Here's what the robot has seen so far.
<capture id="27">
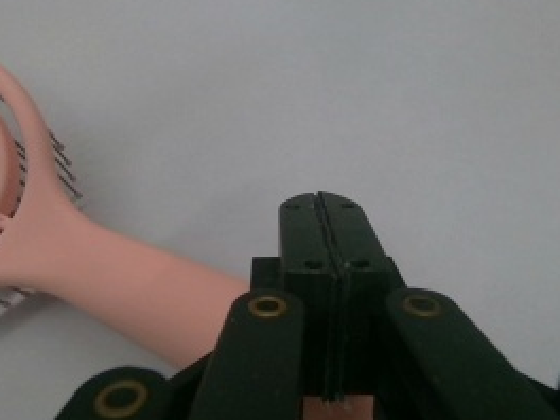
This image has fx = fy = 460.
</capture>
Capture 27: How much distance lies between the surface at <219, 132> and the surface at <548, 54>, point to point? That's roughly 12.9 centimeters.
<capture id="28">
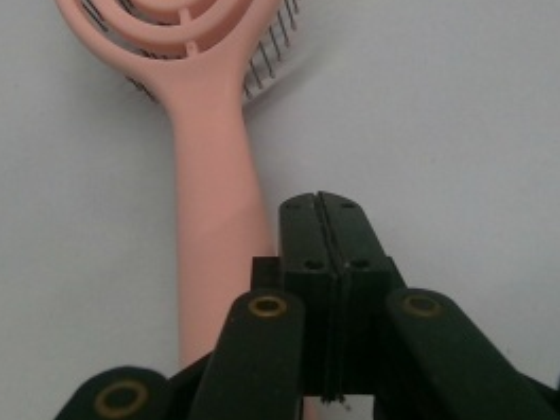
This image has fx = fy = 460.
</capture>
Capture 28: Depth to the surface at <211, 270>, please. 9.1 centimeters or so.
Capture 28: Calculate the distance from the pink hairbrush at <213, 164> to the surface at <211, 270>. About 3.4 centimeters, straight-line.
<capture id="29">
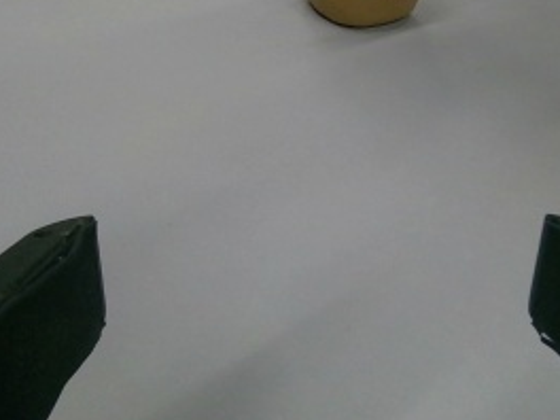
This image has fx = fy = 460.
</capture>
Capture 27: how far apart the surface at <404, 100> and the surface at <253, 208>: I'd say 6.8 centimeters.
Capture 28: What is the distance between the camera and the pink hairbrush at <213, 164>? Roughly 11.6 centimeters from the viewpoint.
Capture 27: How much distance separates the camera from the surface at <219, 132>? Estimated at 15.6 centimeters.
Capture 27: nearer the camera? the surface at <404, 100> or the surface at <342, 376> The surface at <342, 376> is closer to the camera.
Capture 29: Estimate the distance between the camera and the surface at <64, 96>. That's 23.3 centimeters.
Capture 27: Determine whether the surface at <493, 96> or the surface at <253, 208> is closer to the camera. The surface at <253, 208>, by the look of it.
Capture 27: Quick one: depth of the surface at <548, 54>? Somewhere near 17.7 centimeters.
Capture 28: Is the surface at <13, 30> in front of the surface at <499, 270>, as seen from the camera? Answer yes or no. no
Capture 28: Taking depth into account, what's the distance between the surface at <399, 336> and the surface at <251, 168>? About 6.4 centimeters, straight-line.
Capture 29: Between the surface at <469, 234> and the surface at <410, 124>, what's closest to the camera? That's the surface at <469, 234>.
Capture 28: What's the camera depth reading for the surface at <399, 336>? Around 6.6 centimeters.
